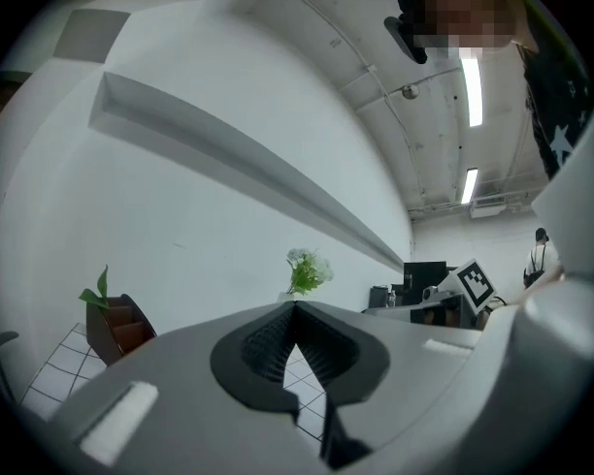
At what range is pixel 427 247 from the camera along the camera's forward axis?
3358 mm

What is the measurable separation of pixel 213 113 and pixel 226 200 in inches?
13.03

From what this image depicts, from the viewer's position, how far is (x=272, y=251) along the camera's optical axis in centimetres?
68.8

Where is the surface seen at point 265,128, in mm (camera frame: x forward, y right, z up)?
(513, -130, 453)

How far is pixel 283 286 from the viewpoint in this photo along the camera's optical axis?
2.343 feet

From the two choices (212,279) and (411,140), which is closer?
(212,279)

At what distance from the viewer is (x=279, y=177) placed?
0.701 metres

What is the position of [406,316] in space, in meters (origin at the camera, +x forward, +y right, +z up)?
(0.140, 0.129, -0.095)

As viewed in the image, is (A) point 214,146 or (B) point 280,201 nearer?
(A) point 214,146

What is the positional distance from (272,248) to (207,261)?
11.59 inches

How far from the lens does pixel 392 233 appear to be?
5.816 feet

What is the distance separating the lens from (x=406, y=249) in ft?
8.590

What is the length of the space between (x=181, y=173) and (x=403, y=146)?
9.429ft

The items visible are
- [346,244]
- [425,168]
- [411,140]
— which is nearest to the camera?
[346,244]

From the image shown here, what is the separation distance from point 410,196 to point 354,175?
2969mm

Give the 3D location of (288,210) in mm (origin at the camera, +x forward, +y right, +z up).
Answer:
(778, -45, 144)

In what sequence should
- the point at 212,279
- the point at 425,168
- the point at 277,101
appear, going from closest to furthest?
the point at 212,279 < the point at 277,101 < the point at 425,168

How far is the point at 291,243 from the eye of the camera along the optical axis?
2.529 ft

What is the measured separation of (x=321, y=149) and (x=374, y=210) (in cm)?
82.4

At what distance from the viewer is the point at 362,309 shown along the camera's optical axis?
4.362ft

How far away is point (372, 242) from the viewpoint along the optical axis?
150.7cm

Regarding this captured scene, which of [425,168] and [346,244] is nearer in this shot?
[346,244]

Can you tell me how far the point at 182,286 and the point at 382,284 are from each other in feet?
7.047
